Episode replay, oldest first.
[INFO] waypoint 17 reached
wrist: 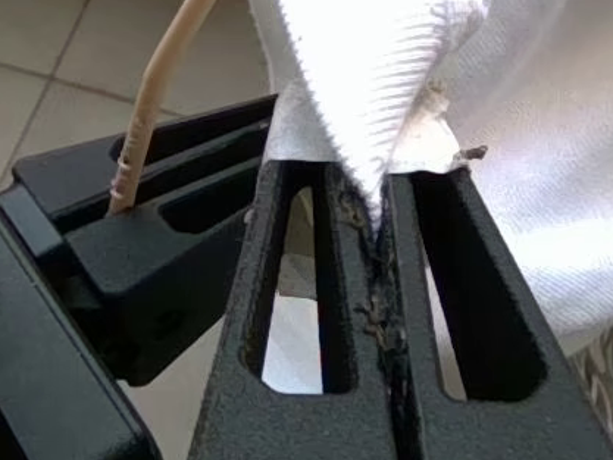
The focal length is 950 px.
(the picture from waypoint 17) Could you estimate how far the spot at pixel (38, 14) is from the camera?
45.8 inches
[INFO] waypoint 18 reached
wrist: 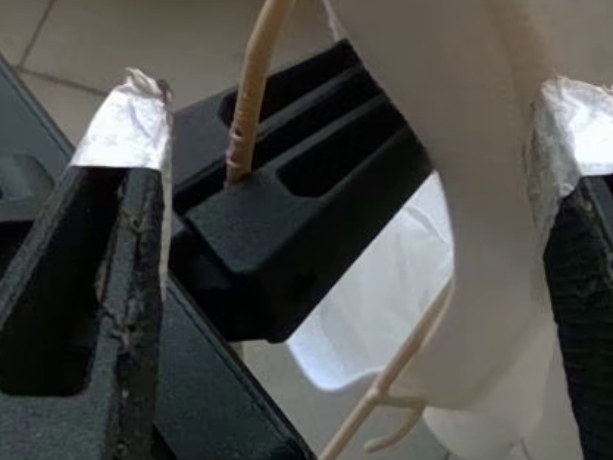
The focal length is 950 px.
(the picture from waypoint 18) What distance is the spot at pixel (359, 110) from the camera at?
6.9 inches
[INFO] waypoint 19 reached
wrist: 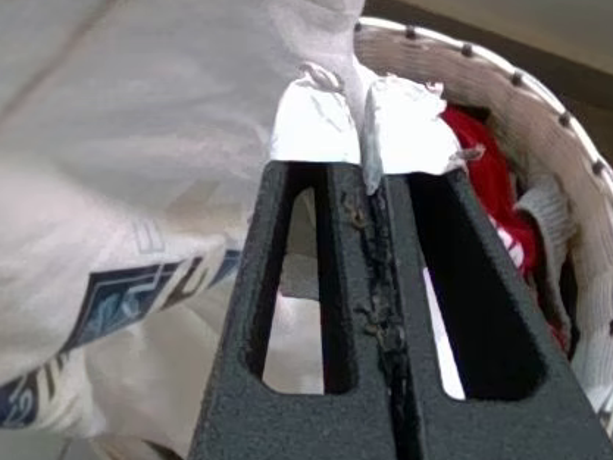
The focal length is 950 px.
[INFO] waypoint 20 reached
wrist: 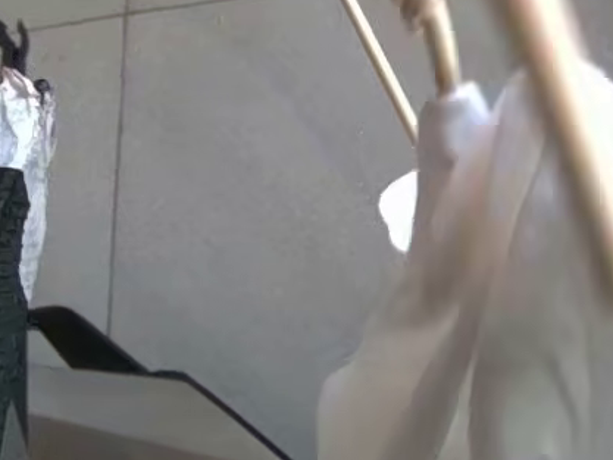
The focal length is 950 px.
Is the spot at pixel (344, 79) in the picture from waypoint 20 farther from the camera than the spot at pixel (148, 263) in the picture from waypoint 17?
Yep
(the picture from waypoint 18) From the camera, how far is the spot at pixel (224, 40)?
41.2 inches
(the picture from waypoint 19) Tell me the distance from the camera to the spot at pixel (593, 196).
25.2 inches
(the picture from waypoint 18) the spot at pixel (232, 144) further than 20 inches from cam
Nope
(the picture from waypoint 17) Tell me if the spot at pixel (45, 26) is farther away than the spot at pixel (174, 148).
Yep
